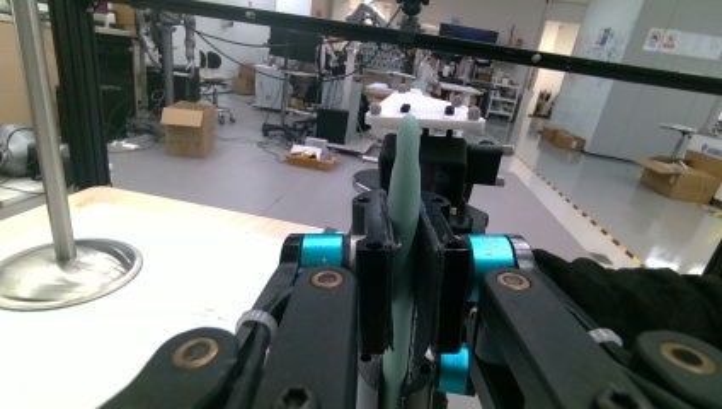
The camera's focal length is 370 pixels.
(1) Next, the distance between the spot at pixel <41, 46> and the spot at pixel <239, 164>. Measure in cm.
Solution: Around 251.8 centimetres, point to point.
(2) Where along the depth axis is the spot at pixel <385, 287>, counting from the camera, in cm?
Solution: That's 8.0 centimetres.
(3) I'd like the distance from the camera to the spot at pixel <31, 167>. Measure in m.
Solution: Somewhere near 1.957 metres.
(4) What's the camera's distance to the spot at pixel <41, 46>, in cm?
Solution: I'd say 34.8 centimetres.
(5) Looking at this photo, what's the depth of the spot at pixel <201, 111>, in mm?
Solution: Its depth is about 2683 millimetres.
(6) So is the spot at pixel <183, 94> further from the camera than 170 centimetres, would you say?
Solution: Yes
